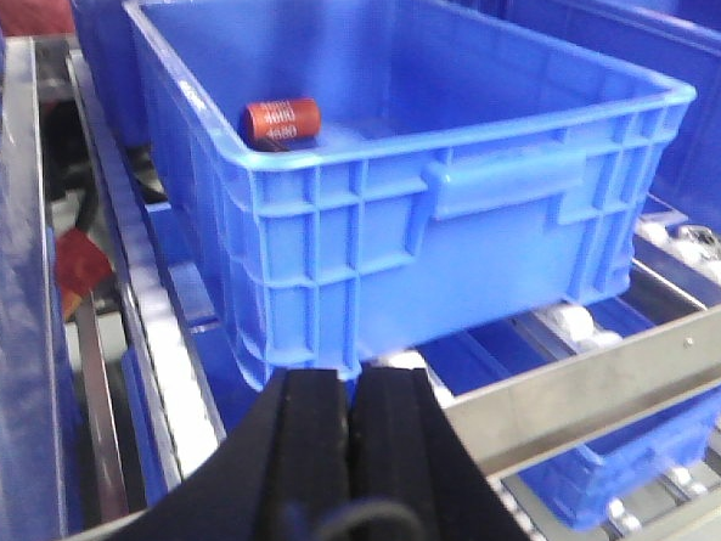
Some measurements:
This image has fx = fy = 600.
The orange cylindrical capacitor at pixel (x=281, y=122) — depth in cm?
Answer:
66.1
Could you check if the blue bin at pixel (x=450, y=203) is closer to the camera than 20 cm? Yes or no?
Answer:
no
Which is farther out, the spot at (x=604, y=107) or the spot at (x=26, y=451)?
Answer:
spot at (x=604, y=107)
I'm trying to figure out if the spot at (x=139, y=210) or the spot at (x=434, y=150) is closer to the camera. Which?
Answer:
spot at (x=434, y=150)
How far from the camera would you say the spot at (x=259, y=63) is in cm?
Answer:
65.3
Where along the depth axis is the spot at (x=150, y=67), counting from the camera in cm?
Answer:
51.0
